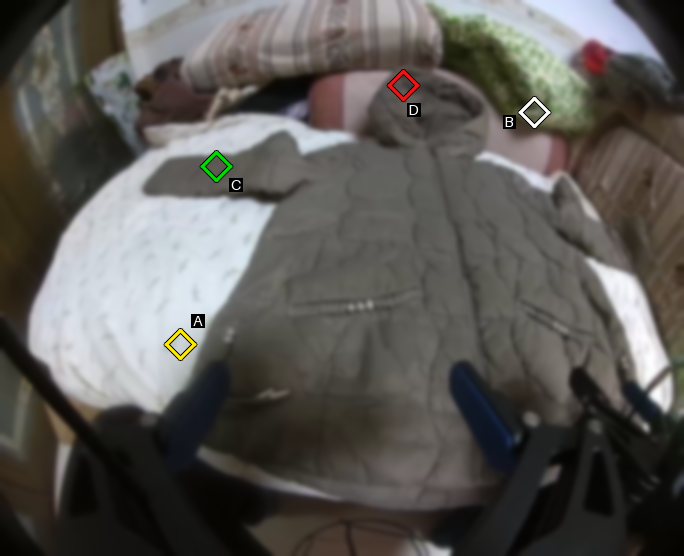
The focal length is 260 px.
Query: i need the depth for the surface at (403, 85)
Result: Approx. 45.7 cm
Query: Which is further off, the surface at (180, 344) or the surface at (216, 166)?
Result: The surface at (216, 166)
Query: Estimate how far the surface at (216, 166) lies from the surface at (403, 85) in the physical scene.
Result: Approx. 44.9 cm
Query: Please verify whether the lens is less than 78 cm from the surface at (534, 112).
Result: Yes
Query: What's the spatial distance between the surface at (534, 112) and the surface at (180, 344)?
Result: Approx. 84.7 cm
